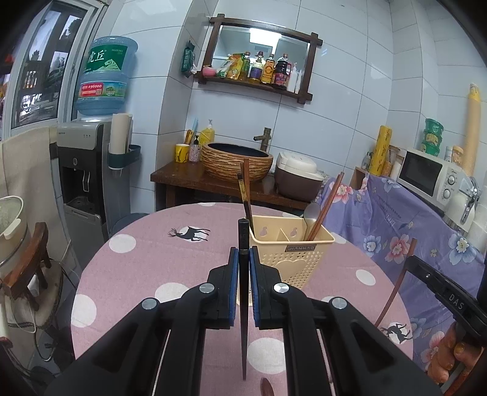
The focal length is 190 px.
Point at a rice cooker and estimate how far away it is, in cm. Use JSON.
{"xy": [298, 178], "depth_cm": 77.9}
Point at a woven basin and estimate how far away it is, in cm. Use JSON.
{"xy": [220, 158], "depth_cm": 82.4}
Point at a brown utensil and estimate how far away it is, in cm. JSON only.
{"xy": [325, 209], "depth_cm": 31.2}
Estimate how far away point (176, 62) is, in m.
0.687
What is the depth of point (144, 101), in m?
0.715
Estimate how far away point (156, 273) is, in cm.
32.2
